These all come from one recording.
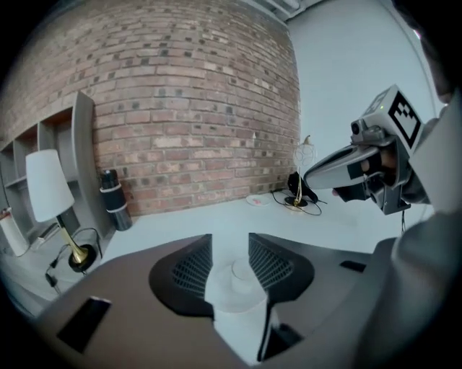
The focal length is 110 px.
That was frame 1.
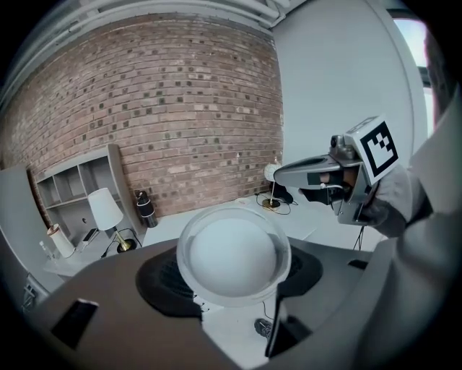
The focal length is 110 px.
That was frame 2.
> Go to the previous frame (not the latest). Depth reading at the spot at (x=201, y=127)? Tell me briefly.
Its depth is about 48.0 centimeters.
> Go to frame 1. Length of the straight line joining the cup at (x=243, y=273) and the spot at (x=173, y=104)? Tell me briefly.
About 68.1 centimeters.
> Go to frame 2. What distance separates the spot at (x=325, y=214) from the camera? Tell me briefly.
Estimated at 69.3 centimeters.
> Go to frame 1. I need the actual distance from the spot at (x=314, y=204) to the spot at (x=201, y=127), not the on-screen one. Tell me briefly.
It's about 80.5 centimeters.
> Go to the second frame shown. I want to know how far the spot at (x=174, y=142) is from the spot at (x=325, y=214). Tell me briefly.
Approximately 124.7 centimeters.
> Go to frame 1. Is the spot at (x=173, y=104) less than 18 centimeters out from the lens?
No.
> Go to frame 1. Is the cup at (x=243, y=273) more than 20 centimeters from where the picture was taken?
Yes.
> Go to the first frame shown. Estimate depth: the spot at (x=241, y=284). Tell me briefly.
21.7 centimeters, roughly.
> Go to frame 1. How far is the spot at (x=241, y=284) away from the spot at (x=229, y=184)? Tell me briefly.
Looks like 48.7 centimeters.
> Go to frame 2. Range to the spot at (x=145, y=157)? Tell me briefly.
The camera is 59.0 centimeters from the spot at (x=145, y=157).
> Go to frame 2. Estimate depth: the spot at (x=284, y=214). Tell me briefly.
It's about 73.2 centimeters away.
